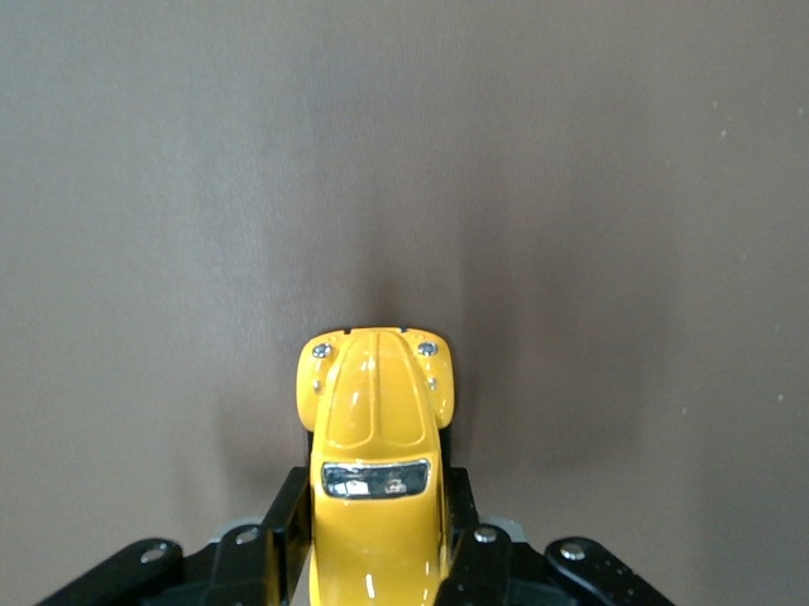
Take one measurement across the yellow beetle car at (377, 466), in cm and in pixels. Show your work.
Physical span: about 3.7 cm
Opposite edges: (310, 466), (441, 466)
Span in the image = 441 - 310 = 131 px
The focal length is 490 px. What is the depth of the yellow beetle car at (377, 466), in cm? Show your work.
Distance from the camera = focal length * physical span / span in the image = 490 * 3.7 / 131 = 13.8 cm
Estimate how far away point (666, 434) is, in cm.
17.4
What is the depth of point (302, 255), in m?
0.158
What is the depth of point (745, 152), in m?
0.164
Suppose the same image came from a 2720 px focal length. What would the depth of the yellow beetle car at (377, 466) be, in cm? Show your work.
Distance from the camera = focal length * physical span / span in the image = 2720 * 3.7 / 131 = 76.8 cm
